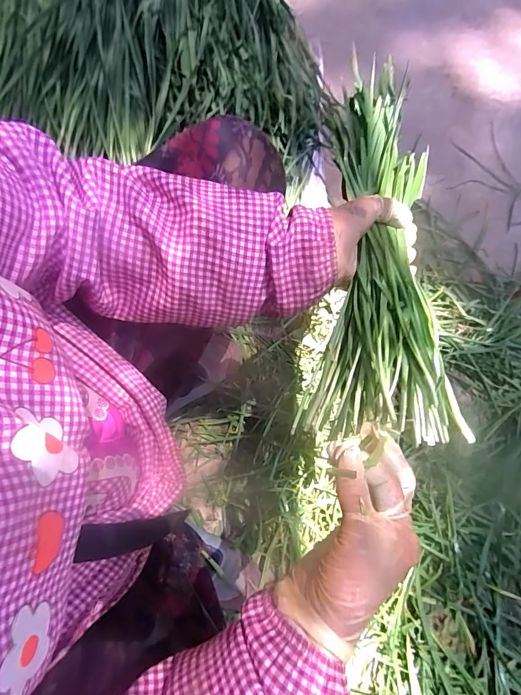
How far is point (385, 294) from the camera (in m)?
0.32
